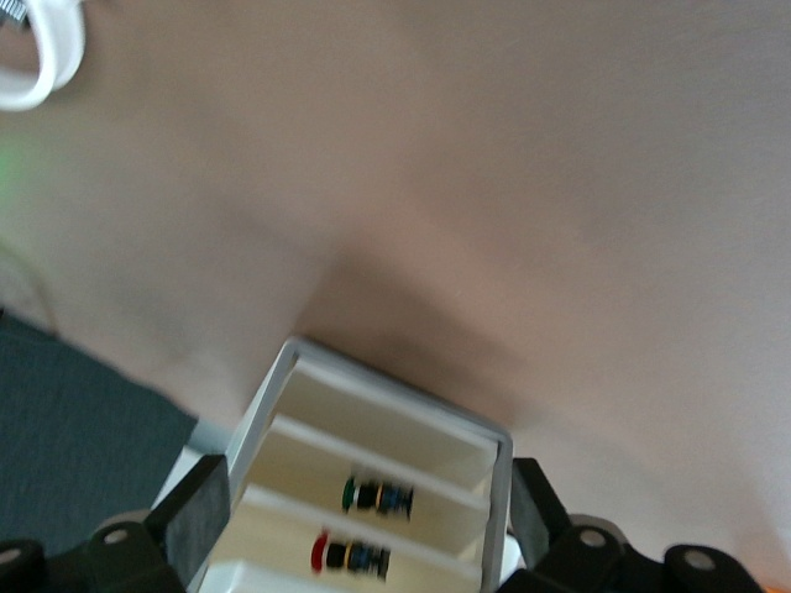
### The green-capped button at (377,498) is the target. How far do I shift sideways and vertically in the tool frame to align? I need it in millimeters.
left by 15 / down by 187

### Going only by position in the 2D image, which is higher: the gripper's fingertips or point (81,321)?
point (81,321)

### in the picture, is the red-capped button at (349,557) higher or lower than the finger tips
lower

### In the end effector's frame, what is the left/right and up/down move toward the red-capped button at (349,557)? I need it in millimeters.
left by 42 / down by 227

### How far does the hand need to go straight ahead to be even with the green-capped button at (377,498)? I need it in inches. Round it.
14

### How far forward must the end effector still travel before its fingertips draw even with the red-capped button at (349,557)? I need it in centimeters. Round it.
30

